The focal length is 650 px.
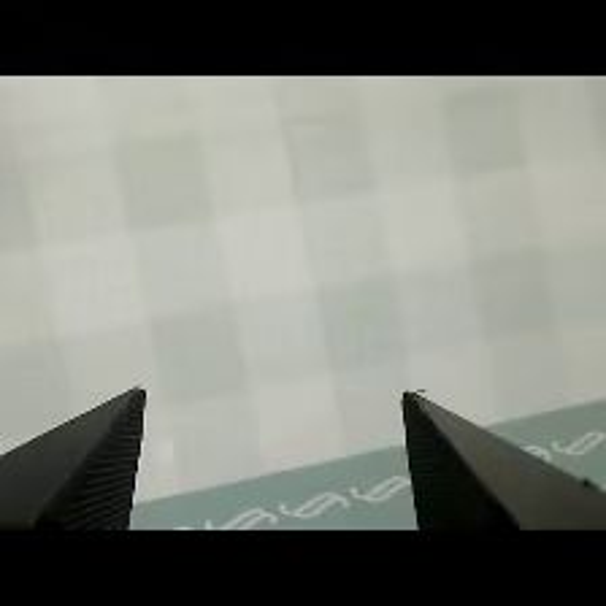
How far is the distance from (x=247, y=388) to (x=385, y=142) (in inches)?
5.26

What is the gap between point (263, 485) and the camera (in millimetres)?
300

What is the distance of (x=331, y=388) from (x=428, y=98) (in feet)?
0.480

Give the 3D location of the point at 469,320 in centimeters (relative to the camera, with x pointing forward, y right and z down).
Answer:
(31.5, 9.1, 0.3)

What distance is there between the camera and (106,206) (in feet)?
0.953

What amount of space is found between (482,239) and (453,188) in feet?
0.095

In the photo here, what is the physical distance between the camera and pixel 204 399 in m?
0.297

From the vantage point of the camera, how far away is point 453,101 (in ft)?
1.030

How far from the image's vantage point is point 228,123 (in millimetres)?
298

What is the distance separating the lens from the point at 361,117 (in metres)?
0.307

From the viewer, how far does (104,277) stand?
0.290m

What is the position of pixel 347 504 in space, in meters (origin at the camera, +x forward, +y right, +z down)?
(0.306, 0.031, 0.090)

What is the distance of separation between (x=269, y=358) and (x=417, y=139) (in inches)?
4.99

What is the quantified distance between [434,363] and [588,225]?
106 millimetres

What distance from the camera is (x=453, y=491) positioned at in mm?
94

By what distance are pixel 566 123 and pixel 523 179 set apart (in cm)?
3.7

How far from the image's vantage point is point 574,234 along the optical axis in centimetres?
32.4

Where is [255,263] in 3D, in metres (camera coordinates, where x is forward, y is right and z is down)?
(0.300, -0.012, -0.023)
